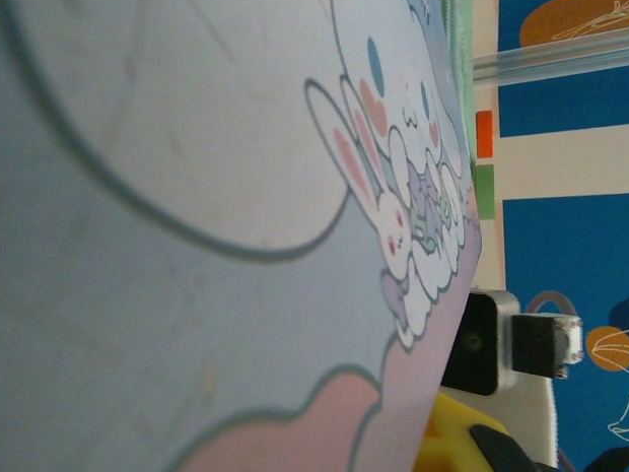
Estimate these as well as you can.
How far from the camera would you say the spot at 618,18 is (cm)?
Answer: 58.5 cm.
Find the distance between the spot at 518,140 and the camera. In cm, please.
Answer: 66.5 cm.
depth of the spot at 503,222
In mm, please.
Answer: 648 mm.
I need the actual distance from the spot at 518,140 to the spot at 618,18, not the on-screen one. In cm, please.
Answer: 21.1 cm.
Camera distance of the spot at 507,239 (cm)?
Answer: 64.1 cm.
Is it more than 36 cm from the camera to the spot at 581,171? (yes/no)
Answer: Yes.
